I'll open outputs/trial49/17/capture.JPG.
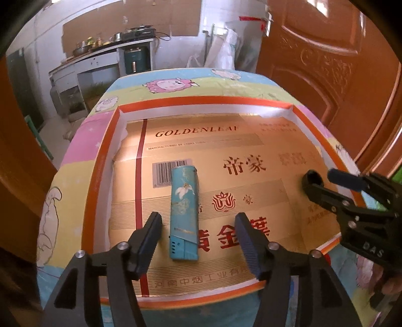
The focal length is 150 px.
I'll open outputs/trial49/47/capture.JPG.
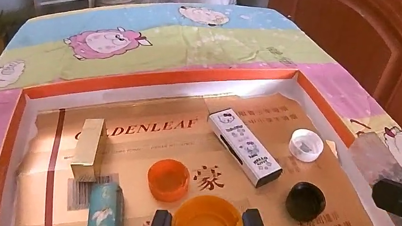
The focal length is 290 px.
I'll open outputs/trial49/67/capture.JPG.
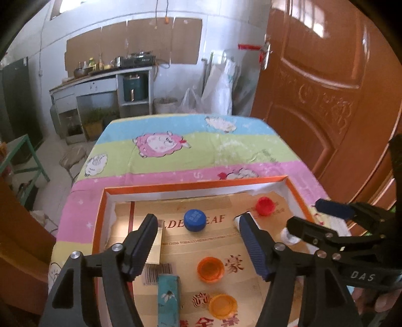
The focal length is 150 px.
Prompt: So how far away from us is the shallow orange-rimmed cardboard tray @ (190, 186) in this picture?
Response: 21.6 cm

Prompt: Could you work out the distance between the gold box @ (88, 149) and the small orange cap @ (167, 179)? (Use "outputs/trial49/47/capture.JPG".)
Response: 6.4 cm

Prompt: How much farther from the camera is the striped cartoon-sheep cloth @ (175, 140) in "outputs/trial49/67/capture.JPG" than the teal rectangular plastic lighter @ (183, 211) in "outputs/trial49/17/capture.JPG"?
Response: 23.4 cm

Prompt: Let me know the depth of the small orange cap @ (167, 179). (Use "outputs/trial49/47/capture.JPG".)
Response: 21.0 cm

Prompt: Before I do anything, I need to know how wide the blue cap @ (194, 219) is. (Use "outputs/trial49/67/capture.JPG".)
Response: 3.0 cm

